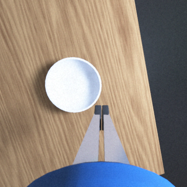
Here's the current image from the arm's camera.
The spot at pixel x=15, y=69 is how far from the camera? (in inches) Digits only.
10
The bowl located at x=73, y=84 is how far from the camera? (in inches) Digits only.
10
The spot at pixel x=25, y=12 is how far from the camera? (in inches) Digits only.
9
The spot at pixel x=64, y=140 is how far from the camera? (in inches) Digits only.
11
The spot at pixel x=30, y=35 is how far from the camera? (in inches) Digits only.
10
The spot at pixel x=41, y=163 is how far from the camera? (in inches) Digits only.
11
